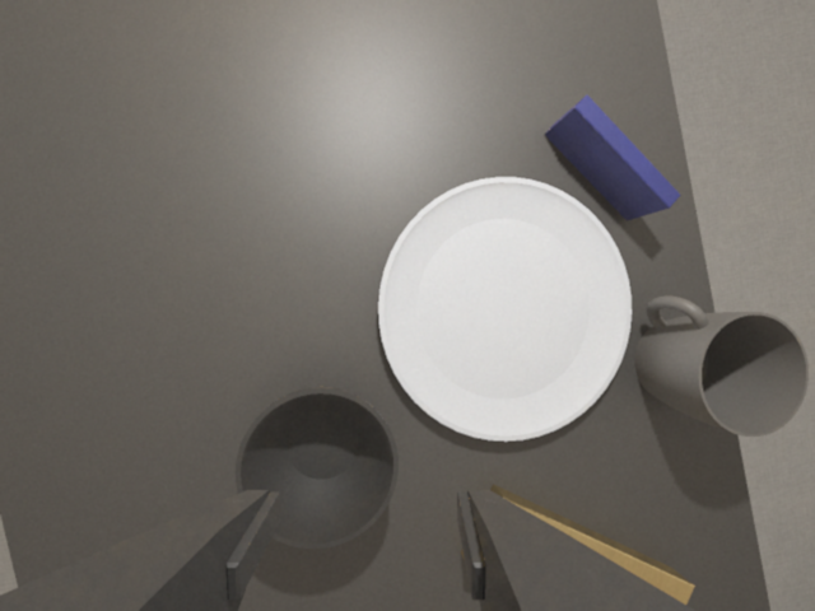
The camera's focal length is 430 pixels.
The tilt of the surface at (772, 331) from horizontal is 89°.
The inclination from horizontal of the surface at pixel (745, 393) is 84°.
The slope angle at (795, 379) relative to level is 89°.
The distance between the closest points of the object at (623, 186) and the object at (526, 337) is 2.8cm.
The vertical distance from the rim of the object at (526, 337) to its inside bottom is 1.2cm.
